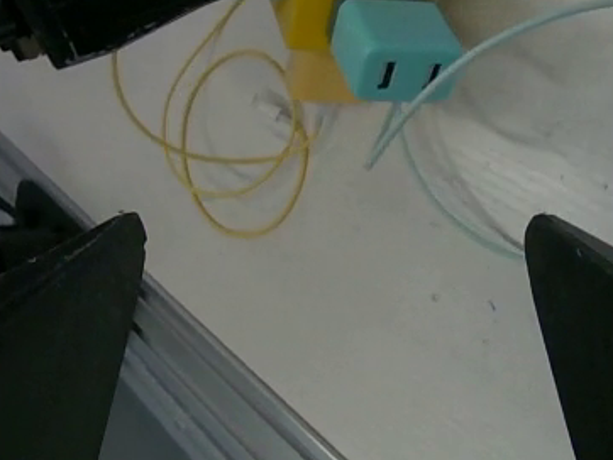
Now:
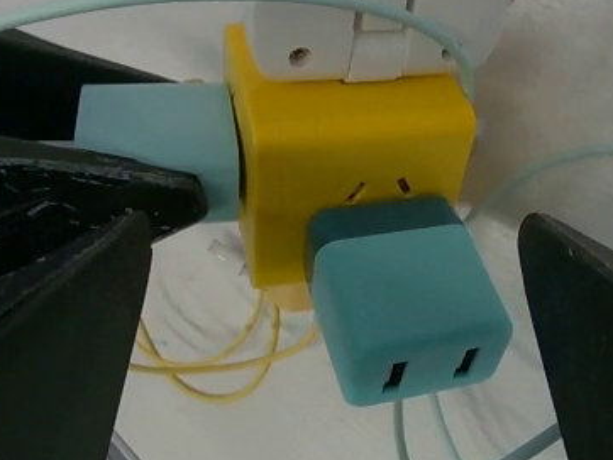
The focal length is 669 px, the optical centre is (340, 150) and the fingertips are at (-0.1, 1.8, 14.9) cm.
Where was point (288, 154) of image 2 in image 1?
out of view
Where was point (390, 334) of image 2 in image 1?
[386, 45]
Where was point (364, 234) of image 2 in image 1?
out of view
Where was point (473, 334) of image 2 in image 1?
[437, 56]
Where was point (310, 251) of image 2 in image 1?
[334, 12]
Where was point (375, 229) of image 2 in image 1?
out of view
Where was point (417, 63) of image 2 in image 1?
out of view
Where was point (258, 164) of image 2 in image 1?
out of view
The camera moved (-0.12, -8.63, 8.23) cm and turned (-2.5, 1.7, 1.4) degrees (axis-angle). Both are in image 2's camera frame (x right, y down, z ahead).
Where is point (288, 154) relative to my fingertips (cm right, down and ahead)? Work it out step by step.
Match in image 1: out of view, so can't triangulate
Estimated depth ≈ 15.7 cm
Right of the camera = (x - centre x) · depth / focal length = (288 - 340) · 15.7 / 669 = -1.2 cm
Down from the camera = (y - centre y) · depth / focal length = (154 - 150) · 15.7 / 669 = 0.1 cm
Offset = (right, down, depth) - fingertips = (-1.2, 0.1, 15.7) - (-0.1, 1.8, 14.9) = (-1.1, -1.7, 0.8) cm
Between the fingers? no
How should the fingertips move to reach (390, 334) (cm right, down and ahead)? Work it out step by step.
Match in image 1: (386, 45)
Lens distortion: small
Corrected for the turn = (386, 45) rotated by (2.5, -1.7, -1.4) degrees = (363, 14)
Shift in y = 14 - 334 = -320 px
Pixels from centre = 14 - 150 = -136 px
Depth = (focal length · move down - pixels from centre · move ahead) / shift = (669 · (-8.63) - (-136) · 8.23) / (-320) = (-5773.47 - (-1119.28)) / (-320) = -4654.19 / (-320) = 14.5 cm
Right of the camera = (x - centre x) · depth / focal length = (390 - 340) · 14.5 / 669 = 1.1 cm
Down from the camera = (y - centre y) · depth / focal length = (334 - 150) · 14.5 / 669 = 4.0 cm
Offset = (right, down, depth) - fingertips = (1.1, 4.0, 14.5) - (-0.1, 1.8, 14.9) = (1.2, 2.2, -0.4) cm
Between the fingers? maybe
